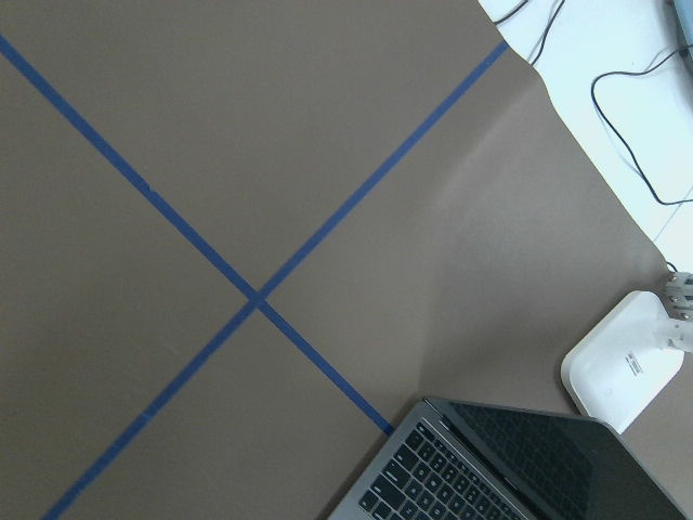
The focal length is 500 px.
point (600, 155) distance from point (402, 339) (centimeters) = 46
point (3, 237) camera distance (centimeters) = 40
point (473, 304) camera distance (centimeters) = 55
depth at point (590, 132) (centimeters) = 74
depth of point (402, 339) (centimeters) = 52
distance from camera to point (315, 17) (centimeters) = 49
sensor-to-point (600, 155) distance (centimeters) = 74
